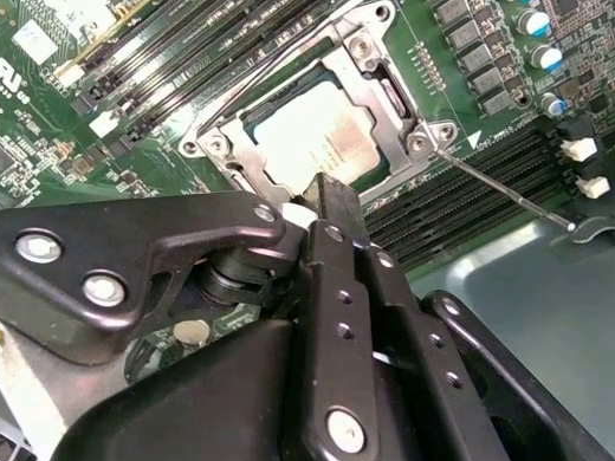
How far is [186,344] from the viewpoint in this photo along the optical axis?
0.847 ft

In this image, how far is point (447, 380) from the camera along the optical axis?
0.272 ft

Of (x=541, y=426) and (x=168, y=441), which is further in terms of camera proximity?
(x=541, y=426)

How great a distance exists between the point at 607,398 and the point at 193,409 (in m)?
0.148

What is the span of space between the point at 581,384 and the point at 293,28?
0.532 ft

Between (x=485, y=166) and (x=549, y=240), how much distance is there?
0.048 meters

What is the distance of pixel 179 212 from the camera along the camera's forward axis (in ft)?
0.313

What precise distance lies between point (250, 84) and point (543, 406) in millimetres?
147

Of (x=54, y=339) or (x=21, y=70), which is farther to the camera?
(x=21, y=70)

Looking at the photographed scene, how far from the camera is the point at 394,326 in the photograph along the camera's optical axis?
0.098 metres

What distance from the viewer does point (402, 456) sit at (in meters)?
0.072

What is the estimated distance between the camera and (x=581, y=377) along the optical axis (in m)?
0.163

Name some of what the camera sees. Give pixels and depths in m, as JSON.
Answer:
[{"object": "motherboard socket", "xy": [315, 129], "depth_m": 0.188}]

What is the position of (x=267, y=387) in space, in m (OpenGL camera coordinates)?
(-0.006, -0.024, -0.072)

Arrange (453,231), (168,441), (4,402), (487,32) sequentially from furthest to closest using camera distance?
(453,231) > (487,32) > (4,402) > (168,441)

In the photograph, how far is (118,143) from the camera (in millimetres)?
180

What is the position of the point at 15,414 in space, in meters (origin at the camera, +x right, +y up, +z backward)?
(-0.044, -0.028, -0.068)

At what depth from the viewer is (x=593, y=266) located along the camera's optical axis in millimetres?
193
